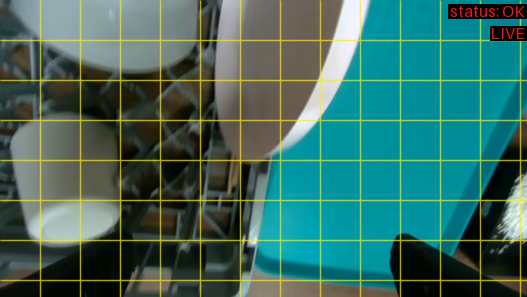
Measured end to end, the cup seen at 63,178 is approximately 4.2 inches.
